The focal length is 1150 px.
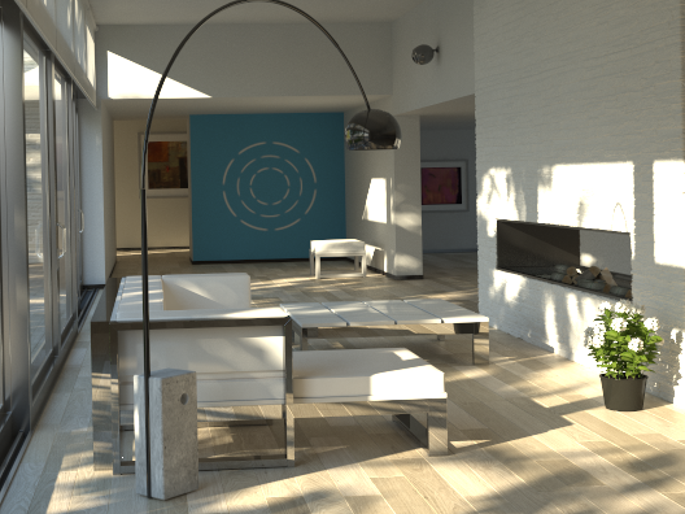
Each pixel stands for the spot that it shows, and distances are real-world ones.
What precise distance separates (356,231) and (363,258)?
2134 mm

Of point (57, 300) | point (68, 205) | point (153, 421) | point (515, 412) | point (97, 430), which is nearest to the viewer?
point (153, 421)

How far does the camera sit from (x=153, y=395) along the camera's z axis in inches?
174

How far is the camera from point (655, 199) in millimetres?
6389

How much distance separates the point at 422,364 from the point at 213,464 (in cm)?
109

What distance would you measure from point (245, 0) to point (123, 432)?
2217 mm

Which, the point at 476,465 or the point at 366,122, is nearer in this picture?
the point at 476,465

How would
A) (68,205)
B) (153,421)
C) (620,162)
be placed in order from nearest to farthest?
(153,421)
(620,162)
(68,205)

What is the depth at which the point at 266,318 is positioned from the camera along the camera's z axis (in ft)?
16.1

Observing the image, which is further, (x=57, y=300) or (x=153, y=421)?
(x=57, y=300)

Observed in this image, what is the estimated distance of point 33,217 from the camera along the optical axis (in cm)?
636

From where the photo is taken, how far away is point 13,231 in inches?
219

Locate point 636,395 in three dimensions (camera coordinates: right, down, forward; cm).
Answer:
(150, 70, 608)

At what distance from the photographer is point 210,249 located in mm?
16811

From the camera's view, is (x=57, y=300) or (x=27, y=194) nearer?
(x=27, y=194)

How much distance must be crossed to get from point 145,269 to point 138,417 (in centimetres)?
59

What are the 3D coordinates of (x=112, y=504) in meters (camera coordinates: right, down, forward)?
(-0.88, 0.95, 4.41)

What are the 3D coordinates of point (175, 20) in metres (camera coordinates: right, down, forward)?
(-1.88, -2.67, 12.77)

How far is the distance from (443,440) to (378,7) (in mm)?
7935

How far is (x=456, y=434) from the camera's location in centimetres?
559

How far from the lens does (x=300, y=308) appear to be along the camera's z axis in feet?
27.1

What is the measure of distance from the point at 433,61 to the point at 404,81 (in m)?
1.37

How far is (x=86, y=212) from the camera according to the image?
13113mm
